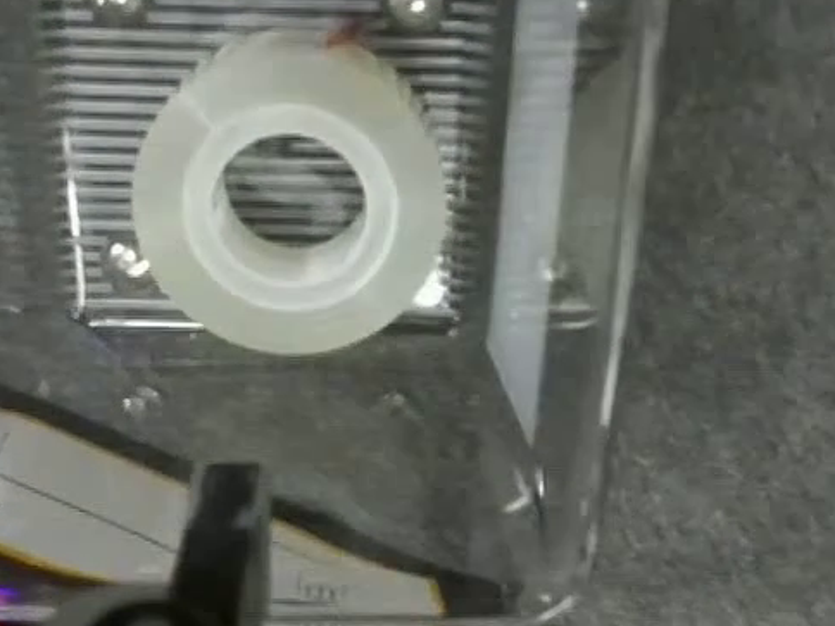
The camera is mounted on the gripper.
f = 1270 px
object width the white roll located at [294, 302] (metres): 0.054
the white roll located at [294, 302] depth from viewpoint (metres): 0.228
